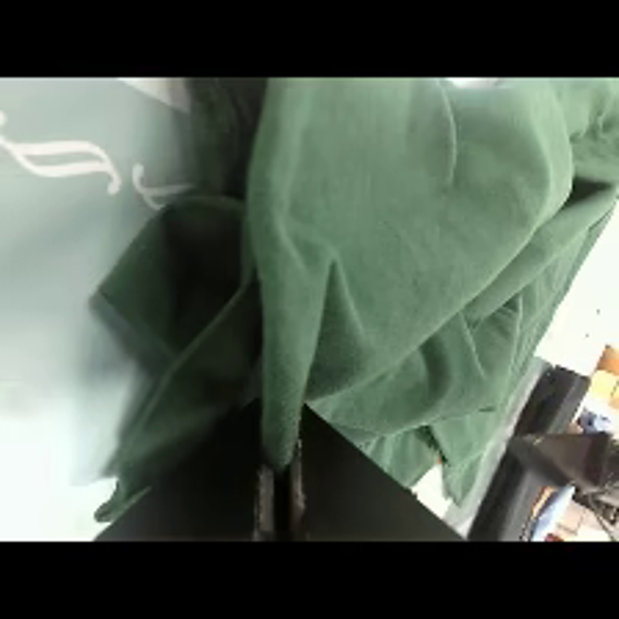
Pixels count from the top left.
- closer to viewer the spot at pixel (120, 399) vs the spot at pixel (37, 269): The spot at pixel (37, 269)
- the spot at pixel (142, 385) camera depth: 17.6 cm
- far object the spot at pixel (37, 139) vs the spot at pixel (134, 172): The spot at pixel (134, 172)
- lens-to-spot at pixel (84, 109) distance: 13.2 cm
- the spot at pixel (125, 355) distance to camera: 16.7 cm
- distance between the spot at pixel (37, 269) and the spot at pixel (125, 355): 3.7 cm
